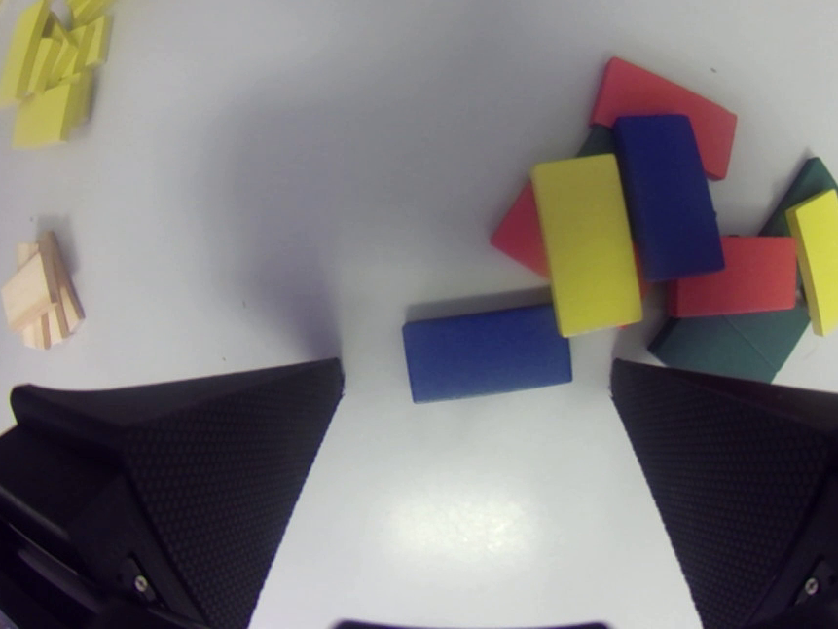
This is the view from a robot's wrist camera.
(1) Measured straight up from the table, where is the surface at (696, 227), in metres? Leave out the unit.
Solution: 0.017
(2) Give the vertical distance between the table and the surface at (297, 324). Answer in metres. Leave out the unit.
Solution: 0.000
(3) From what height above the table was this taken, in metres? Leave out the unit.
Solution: 0.116
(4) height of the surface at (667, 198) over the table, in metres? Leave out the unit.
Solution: 0.015
